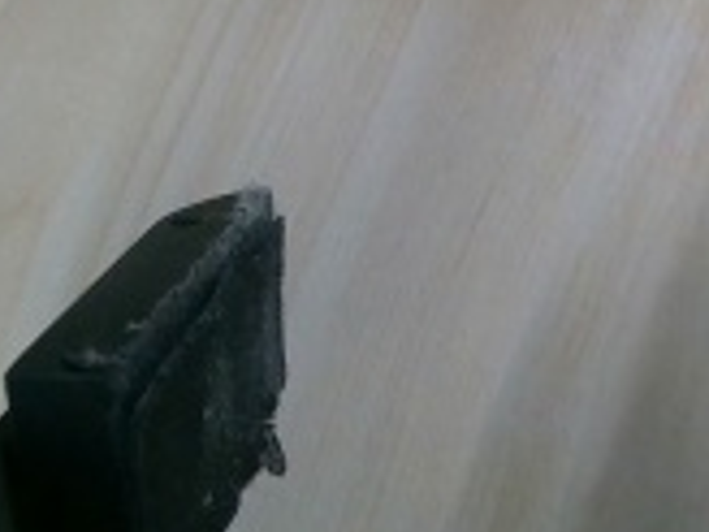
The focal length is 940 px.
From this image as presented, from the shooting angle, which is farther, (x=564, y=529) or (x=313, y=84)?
(x=313, y=84)

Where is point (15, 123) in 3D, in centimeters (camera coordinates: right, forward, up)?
(-6.1, 18.2, 2.6)

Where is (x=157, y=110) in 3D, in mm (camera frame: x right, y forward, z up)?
(-35, 176, 29)

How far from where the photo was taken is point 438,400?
6.02 inches

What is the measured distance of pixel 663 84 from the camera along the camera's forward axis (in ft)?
0.52

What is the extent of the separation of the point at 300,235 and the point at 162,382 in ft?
0.30

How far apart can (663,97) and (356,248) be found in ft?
0.20

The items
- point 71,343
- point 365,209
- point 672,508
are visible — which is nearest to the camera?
point 71,343

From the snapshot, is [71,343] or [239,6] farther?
[239,6]

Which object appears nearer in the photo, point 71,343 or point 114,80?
point 71,343

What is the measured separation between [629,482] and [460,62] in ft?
0.26

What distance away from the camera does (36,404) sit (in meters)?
0.07

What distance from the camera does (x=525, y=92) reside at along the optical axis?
162 mm

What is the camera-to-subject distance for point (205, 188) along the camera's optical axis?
0.17 m

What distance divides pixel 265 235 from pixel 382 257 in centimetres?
6.6

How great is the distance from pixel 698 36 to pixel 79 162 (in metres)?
0.11

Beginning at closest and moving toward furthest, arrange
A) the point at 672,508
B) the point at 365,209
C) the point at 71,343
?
the point at 71,343 < the point at 672,508 < the point at 365,209

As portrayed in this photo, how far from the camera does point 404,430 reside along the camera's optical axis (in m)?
0.15

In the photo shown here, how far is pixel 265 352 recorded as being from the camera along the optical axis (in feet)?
0.32

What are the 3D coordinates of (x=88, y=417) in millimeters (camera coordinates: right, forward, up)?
(-18, 69, -10)

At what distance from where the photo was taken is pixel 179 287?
0.08 m

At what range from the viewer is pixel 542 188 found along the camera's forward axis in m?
0.16

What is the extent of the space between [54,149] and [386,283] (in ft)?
0.22
